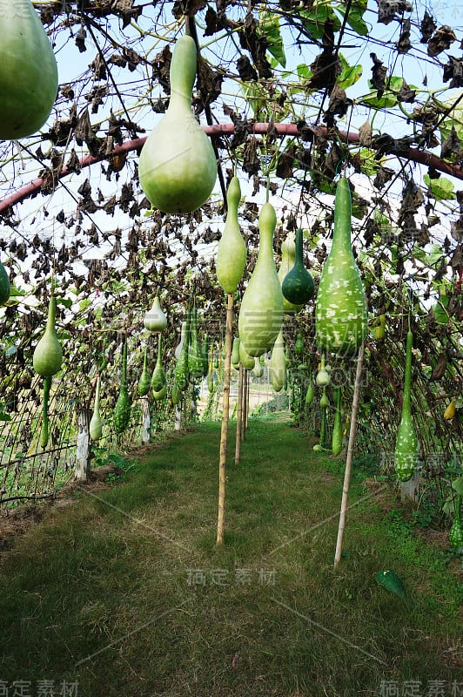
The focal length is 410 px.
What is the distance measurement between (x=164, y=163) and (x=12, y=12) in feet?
1.09

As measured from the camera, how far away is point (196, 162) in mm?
875

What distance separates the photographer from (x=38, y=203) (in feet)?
11.1

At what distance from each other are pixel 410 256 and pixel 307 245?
1.58m

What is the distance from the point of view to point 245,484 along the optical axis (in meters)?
6.77

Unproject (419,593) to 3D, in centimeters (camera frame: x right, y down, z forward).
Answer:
(171, 223, 375)

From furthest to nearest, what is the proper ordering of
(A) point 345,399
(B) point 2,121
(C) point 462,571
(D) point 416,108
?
1. (A) point 345,399
2. (C) point 462,571
3. (D) point 416,108
4. (B) point 2,121

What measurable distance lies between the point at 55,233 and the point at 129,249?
2.25ft

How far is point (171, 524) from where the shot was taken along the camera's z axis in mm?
5164

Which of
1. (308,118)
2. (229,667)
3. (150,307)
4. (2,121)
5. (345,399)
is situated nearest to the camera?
(2,121)

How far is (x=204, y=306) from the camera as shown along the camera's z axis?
820 cm

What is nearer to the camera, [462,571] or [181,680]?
[181,680]

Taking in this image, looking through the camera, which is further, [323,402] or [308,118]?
[323,402]

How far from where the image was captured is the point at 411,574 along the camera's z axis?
13.4 feet

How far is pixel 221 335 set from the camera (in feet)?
32.8

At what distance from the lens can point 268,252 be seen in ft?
4.34

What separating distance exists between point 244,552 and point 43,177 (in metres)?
3.88

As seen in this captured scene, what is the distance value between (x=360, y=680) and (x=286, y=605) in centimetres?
85

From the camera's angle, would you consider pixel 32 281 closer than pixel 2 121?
No

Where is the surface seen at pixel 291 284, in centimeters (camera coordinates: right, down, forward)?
(23, -25, 158)

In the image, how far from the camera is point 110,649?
9.82 ft

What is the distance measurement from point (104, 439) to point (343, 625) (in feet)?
22.5

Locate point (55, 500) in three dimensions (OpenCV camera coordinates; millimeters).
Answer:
(-2507, 2160, 5848)
